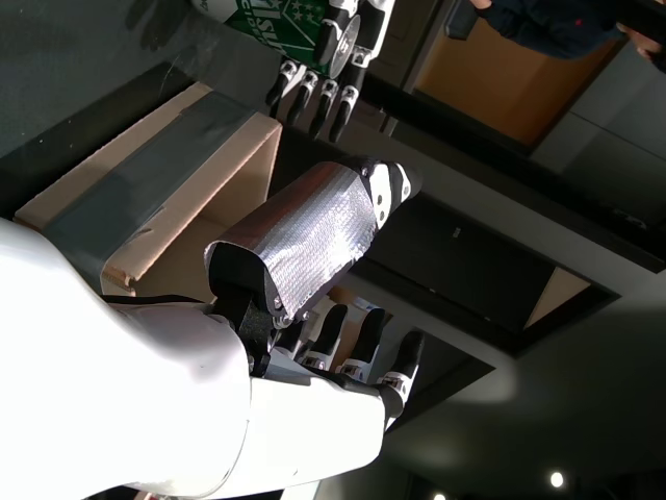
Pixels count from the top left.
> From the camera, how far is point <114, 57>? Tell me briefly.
The distance between the lens and point <114, 57> is 28.3 centimetres.
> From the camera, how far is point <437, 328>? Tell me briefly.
The distance between the lens and point <437, 328> is 276.0 centimetres.
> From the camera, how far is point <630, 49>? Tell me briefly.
The distance between the lens and point <630, 49> is 166.3 centimetres.
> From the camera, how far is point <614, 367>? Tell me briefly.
The distance between the lens and point <614, 367> is 239.8 centimetres.
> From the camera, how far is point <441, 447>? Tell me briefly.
The distance between the lens and point <441, 447> is 368.0 centimetres.
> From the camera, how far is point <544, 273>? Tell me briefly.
The distance between the lens and point <544, 273> is 257.6 centimetres.
